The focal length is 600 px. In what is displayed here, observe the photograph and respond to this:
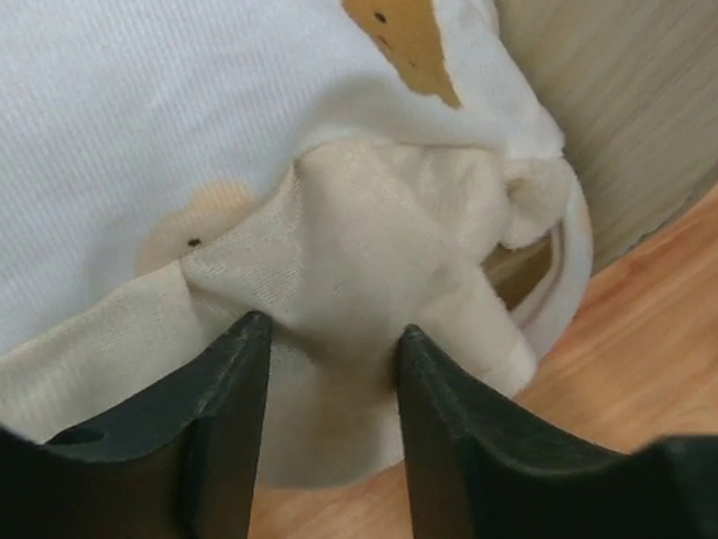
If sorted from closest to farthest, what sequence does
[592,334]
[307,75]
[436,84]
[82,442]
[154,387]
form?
[82,442]
[154,387]
[307,75]
[436,84]
[592,334]

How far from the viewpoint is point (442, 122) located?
14.6 centimetres

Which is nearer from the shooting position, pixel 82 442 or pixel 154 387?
pixel 82 442

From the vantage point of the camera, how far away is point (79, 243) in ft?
0.379

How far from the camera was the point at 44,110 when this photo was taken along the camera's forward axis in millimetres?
105

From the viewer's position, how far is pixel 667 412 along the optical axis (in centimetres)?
31.1

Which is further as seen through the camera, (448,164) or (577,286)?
(577,286)

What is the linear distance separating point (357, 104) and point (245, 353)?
6.1 cm

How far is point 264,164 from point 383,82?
1.27 inches

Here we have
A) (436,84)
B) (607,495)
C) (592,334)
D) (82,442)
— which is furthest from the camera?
(592,334)

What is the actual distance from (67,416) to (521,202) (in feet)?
0.406

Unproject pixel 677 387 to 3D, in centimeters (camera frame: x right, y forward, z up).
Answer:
(16.8, 31.8, -6.2)

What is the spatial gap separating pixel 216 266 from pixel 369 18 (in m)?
0.066

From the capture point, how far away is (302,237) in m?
0.133

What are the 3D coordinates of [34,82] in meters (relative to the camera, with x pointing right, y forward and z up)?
(-0.059, 0.104, 0.034)

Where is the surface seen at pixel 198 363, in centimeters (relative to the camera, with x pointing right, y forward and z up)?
(-2.9, 10.7, -1.7)

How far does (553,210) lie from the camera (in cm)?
16.7

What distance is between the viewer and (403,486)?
10.4cm

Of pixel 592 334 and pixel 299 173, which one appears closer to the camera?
pixel 299 173

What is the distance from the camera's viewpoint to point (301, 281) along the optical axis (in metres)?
0.134

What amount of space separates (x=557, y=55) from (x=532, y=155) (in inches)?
1.36

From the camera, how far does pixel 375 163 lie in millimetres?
137
